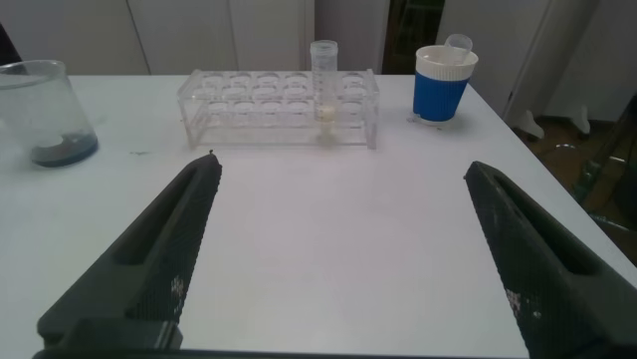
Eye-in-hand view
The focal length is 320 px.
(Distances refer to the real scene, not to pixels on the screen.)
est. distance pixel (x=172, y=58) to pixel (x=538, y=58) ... 1.61 m
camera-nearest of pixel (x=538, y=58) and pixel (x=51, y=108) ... pixel (x=51, y=108)
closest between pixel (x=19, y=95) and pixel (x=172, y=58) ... pixel (x=19, y=95)
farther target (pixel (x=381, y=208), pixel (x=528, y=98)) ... pixel (x=528, y=98)
